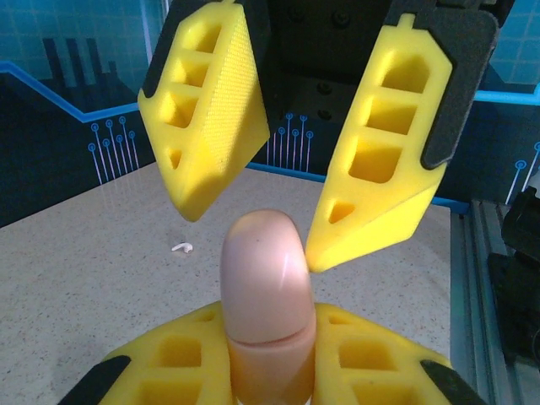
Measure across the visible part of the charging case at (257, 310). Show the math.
Actual size ≈ 1.9 cm
Edges: (222, 315), (313, 303)
Size in pixels = √((313 − 222)² + (315 − 303)²) = 92 px
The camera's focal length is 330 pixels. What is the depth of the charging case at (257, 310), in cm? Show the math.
Distance = focal length × actual size ÷ size in pixels = 330 × 1.9 ÷ 92 = 6.8 cm
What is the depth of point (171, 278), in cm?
45.1
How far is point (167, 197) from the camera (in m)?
0.68
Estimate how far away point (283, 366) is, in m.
0.06
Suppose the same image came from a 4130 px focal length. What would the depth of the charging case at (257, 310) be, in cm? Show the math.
Distance = focal length × actual size ÷ size in pixels = 4130 × 1.9 ÷ 92 = 85.3 cm
